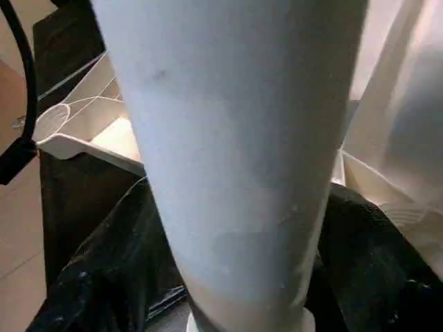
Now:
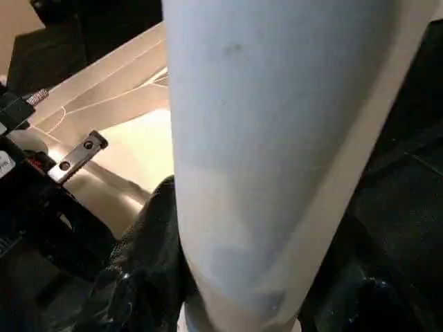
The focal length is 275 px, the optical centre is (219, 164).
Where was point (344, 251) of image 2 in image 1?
on the gripper
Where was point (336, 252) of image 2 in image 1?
on the gripper
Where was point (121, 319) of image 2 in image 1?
on the gripper
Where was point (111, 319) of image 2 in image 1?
on the gripper
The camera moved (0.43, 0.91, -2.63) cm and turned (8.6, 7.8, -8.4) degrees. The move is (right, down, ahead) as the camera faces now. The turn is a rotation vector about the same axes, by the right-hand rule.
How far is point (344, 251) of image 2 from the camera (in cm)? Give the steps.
Same point in image 1: it moves with the camera, so can't triangulate
Estimated depth ≈ 6.8 cm
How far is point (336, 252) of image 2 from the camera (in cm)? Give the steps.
Same point in image 1: it moves with the camera, so can't triangulate
Estimated depth ≈ 6.9 cm
